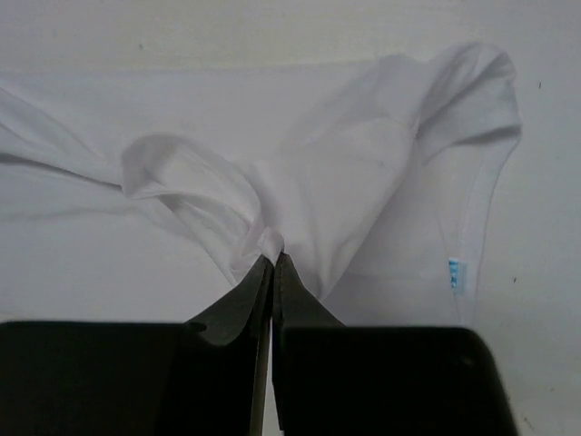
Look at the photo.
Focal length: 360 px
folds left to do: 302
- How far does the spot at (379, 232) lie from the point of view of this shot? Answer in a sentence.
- From the viewpoint of this photo, the spot at (379, 232) is 229 millimetres away.
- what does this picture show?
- A dark two-fingered gripper is pinching a piece of rumpled white cloth over a pale surface.
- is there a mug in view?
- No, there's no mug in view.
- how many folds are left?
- There are 302 folds left to do.
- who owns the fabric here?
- Can't tell from the photo.
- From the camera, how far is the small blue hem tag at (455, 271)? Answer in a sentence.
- The small blue hem tag at (455, 271) is at a depth of 217 millimetres.
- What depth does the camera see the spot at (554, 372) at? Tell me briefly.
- The spot at (554, 372) sits 202 millimetres from the camera.
